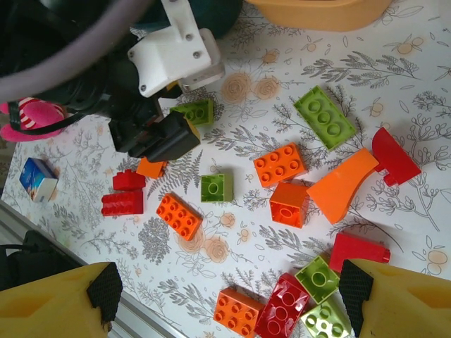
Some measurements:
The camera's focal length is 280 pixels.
If the photo is flipped horizontally, on which side of the red lego located at column 393, row 160 would the green brick located at column 315, row 107 appear: left or right?
[A] right
[B] left
-> [A]
If I put my fingers on the left side of the green brick located at column 315, row 107, from the camera's view, are they between the green brick located at column 315, row 107 and the red lego located at column 393, row 160?
[A] no
[B] yes
-> [A]
If someone blew on the orange lego located at column 332, row 193 from the side facing away from the middle of the photo, which way would it drift in the image, right or left?
[A] left
[B] right
-> [A]
To extend this photo's scene beyond the gripper, continuing away from the orange lego located at column 332, row 193, should I add canvas on the left or right edge?
[A] left
[B] right
-> [A]
